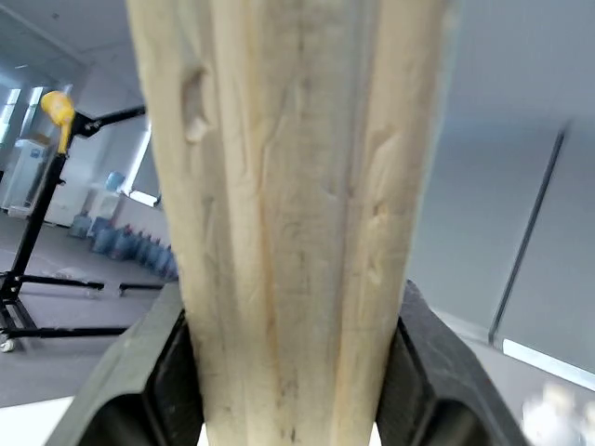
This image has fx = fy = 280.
The spot at (176, 320) sits 6.3cm from the camera.
The spot at (260, 76) sits 4.4cm from the camera.
The spot at (271, 409) sits 6.8cm from the camera.
The spot at (228, 333) sits 6.1cm from the camera.
The spot at (309, 317) sits 5.9cm from the camera.
